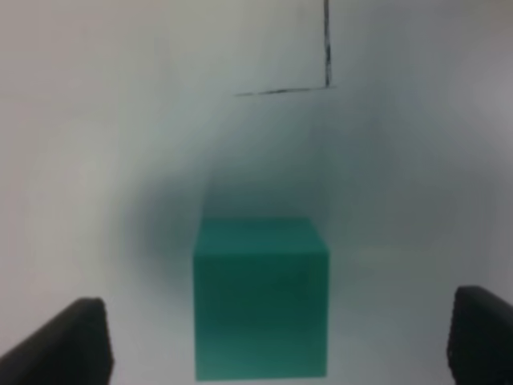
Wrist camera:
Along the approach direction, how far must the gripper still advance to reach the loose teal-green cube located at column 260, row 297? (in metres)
0.017 metres.

